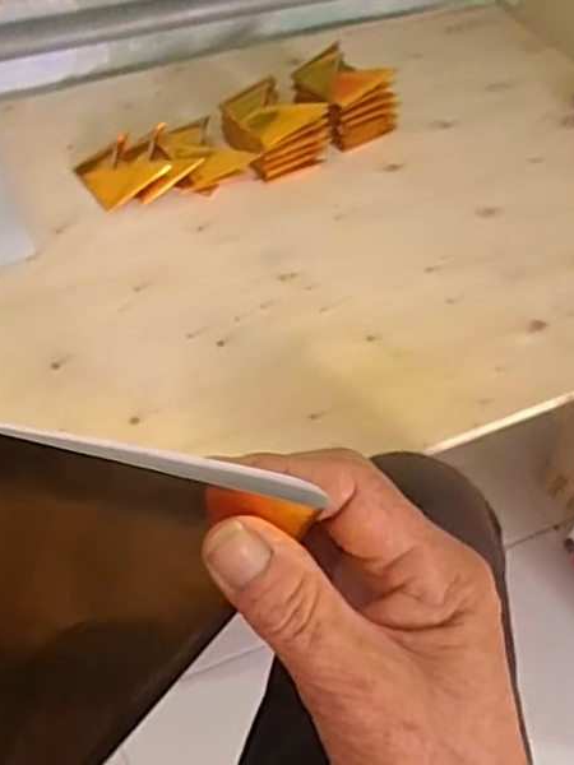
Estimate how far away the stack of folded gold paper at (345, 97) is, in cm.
88.6
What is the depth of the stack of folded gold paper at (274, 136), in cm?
84.7
